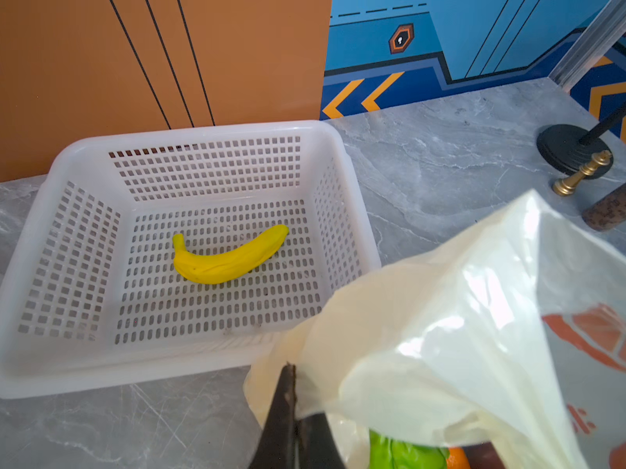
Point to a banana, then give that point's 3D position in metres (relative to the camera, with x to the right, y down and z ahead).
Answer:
[228,259], at (-0.107, 0.029, 0.325)

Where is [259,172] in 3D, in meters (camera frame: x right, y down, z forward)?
(-0.081, -0.086, 0.384)

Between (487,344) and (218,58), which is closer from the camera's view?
(487,344)

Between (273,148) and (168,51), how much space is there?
0.626 feet

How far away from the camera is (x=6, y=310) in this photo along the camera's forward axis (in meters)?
0.22

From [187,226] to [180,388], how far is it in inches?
7.78

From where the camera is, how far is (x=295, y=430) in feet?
0.23

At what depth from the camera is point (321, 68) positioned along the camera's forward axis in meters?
0.44

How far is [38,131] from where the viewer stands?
368 mm

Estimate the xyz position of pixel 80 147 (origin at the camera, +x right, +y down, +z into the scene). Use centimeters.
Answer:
(-28.2, -9.9, 30.2)

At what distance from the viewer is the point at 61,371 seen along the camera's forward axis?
215 millimetres

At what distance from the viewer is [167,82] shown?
379mm

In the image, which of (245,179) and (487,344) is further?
(245,179)

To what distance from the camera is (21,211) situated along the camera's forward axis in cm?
37.1

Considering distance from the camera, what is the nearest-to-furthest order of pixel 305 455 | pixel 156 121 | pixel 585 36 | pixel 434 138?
1. pixel 305 455
2. pixel 156 121
3. pixel 434 138
4. pixel 585 36

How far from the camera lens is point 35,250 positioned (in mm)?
247

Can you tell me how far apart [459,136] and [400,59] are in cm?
17.6

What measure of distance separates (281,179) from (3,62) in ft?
1.19
